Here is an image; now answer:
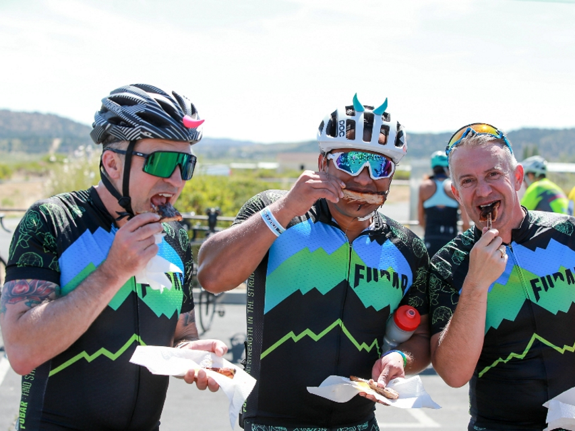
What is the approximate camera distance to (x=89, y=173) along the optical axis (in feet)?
46.8

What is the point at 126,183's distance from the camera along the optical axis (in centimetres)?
244

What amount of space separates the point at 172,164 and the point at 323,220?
0.85 meters

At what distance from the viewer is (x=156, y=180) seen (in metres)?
2.46

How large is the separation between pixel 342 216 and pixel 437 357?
0.84 metres

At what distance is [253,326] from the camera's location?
9.22 ft

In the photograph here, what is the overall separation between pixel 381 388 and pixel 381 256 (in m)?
0.69

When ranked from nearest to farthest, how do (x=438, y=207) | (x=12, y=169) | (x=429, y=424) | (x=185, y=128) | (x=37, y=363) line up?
1. (x=37, y=363)
2. (x=185, y=128)
3. (x=429, y=424)
4. (x=438, y=207)
5. (x=12, y=169)

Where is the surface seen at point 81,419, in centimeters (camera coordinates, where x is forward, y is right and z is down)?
(231, -84, 83)

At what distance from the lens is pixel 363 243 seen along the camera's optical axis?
9.35 ft

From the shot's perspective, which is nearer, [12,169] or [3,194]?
[3,194]

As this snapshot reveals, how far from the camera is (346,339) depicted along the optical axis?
270 cm

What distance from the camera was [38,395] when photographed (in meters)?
2.31

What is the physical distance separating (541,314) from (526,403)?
44 centimetres

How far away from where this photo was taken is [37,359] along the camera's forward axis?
2.14 metres

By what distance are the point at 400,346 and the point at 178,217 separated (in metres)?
1.26

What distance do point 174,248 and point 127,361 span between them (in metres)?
0.58

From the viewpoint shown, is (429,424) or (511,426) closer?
(511,426)

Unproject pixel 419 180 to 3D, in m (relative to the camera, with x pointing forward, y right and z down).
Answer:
(22.79, 5.39, -1.44)

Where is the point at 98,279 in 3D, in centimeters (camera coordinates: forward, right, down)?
(220, -73, 25)

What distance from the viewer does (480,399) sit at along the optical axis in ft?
9.46

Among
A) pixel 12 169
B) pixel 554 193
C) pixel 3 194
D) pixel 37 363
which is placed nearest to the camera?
pixel 37 363

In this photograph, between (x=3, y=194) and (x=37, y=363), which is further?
(x=3, y=194)
